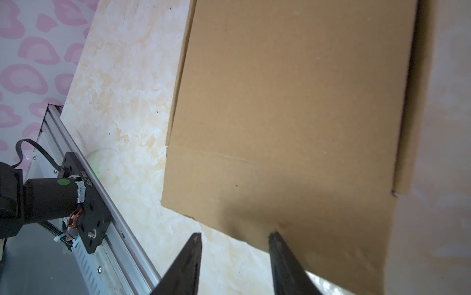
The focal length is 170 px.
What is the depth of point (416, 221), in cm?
10.4
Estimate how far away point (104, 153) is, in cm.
29.1
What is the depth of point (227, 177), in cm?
11.2
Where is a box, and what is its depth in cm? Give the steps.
Position in the image: (285, 152)
Edges: (173, 111), (414, 152)
Apparent size = √((414 - 173)² + (152 - 111)²) = 244 px
Real size ≈ 14.8 cm
Distance from the camera = focal length · real size / apparent size = 170 · 14.8 / 244 = 10.3 cm
